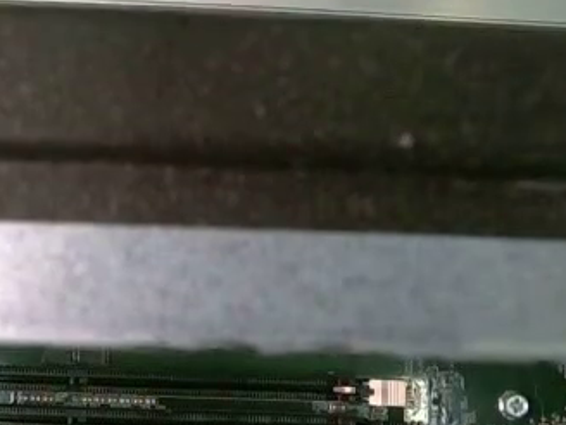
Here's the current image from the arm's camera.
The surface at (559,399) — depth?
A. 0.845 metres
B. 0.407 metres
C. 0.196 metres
C

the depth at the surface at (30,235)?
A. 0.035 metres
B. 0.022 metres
A

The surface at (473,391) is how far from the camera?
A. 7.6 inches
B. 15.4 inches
A

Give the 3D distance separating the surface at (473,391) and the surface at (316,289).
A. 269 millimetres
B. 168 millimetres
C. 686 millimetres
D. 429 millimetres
B

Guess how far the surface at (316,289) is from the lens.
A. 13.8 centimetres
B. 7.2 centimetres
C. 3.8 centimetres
C

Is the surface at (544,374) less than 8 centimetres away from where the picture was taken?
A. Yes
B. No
B

